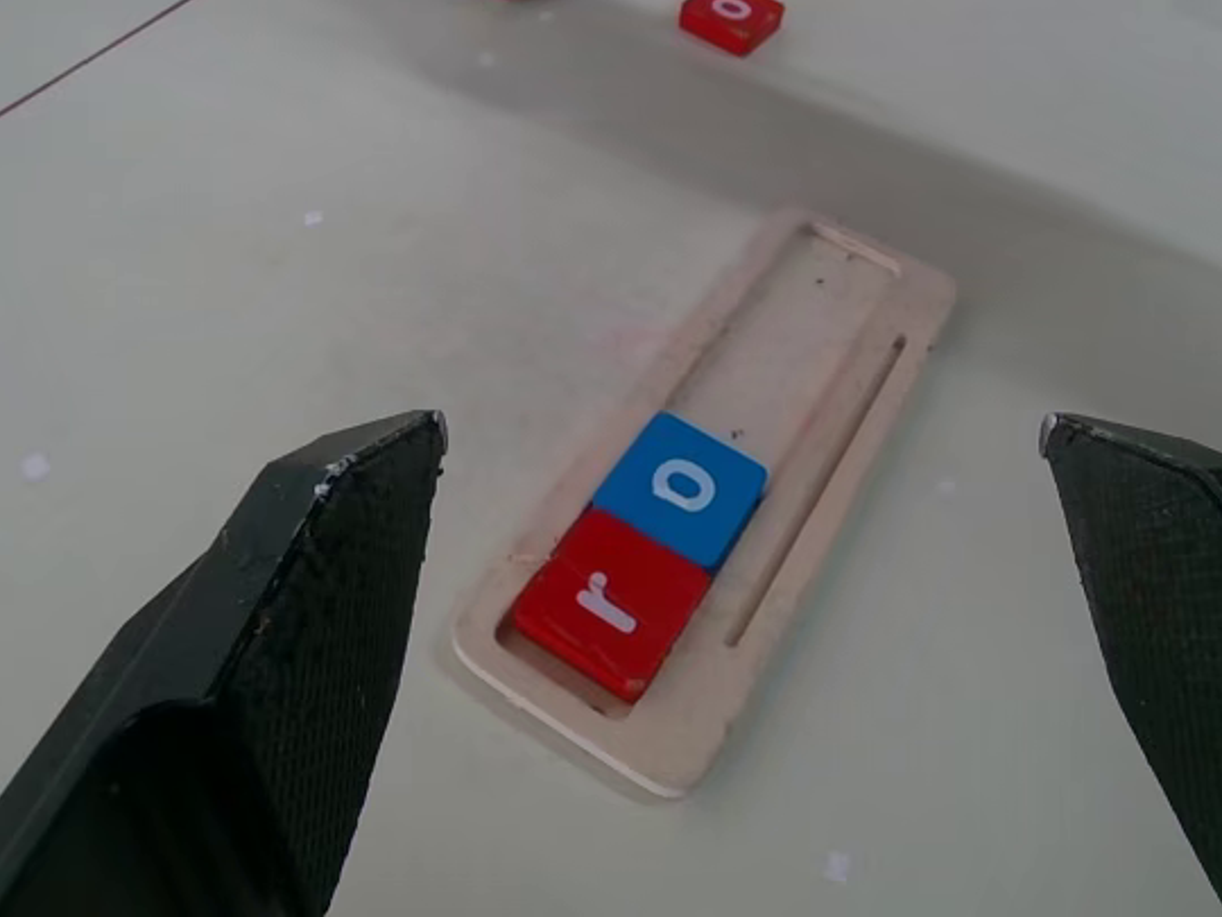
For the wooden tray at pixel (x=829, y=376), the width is 2.3 inches.
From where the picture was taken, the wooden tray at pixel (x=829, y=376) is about 9.0 inches away.
